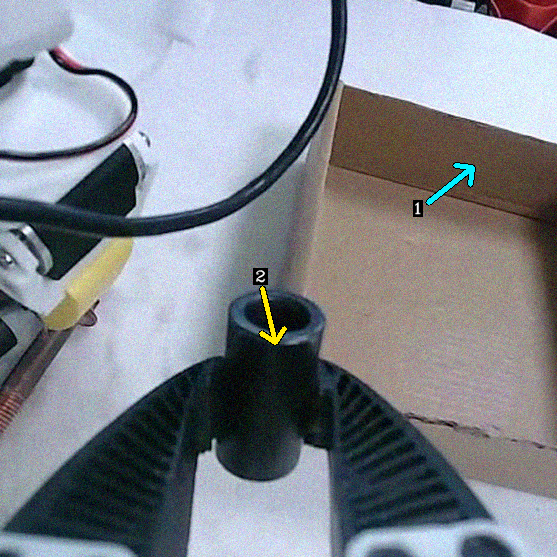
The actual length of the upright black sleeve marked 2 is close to 0.042 m.
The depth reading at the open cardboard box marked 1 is 0.280 m.
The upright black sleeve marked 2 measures 0.022 m across.
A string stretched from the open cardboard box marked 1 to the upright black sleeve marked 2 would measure 0.203 m.
